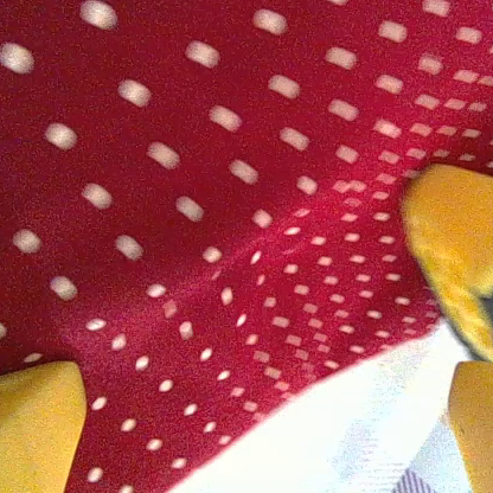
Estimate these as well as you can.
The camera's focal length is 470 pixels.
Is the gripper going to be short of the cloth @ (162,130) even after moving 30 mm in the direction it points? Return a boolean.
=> false
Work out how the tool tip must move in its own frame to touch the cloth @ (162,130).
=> Shift 1.9 cm left, 4.8 cm up and 1.4 cm forward.
